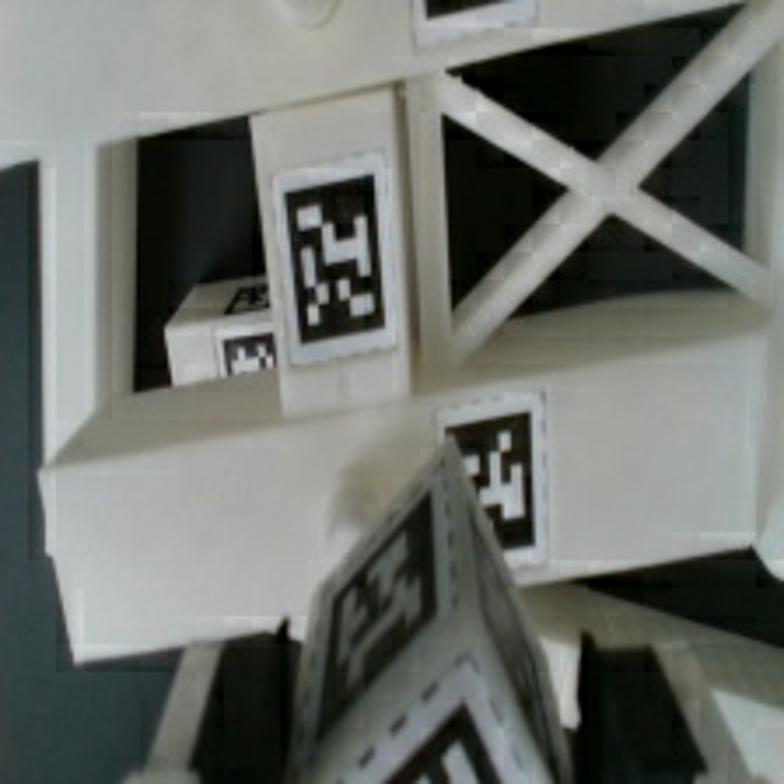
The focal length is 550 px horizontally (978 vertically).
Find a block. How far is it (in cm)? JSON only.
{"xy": [225, 327], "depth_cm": 19.0}
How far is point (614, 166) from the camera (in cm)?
12.5
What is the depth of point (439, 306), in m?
0.129
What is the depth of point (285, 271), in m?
0.121
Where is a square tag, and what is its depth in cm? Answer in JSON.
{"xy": [334, 222], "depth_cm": 11.9}
